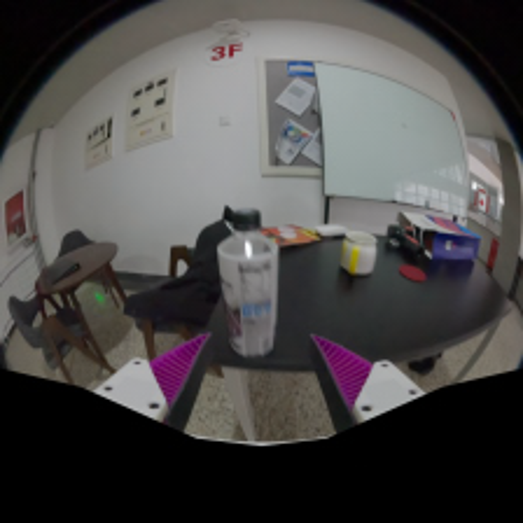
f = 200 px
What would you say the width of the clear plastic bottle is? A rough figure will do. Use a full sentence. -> From the image, the width of the clear plastic bottle is estimated at 6 centimetres.
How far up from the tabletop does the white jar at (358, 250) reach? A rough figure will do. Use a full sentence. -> In this pose, the height of the white jar at (358, 250) is 8 centimetres.
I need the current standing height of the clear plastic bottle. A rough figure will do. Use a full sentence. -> The clear plastic bottle rises 19 centimetres from the tabletop.
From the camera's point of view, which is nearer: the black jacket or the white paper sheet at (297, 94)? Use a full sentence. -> The black jacket and the white paper sheet at (297, 94) differ in depth, and the closer of them is the black jacket.
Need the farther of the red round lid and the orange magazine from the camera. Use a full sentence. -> Of the red round lid and the orange magazine, the one with the larger depth is the orange magazine.
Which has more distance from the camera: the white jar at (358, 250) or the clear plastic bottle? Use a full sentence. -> Between the clear plastic bottle and the white jar at (358, 250), the more distant from the lens is the white jar.
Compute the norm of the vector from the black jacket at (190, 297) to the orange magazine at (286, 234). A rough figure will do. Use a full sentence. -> The distance of the black jacket at (190, 297) from the orange magazine at (286, 234) is about 41 centimetres.
